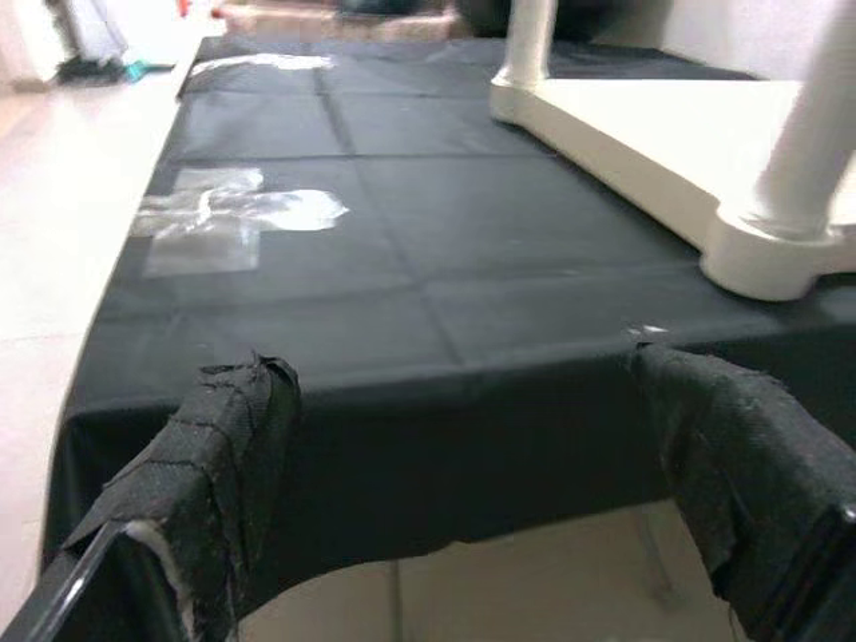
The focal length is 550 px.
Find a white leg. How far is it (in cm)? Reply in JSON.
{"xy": [527, 50], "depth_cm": 49.3}
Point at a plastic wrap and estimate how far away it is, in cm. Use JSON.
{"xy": [203, 228], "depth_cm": 28.8}
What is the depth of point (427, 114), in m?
0.512
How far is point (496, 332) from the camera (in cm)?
23.4
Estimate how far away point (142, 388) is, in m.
0.187
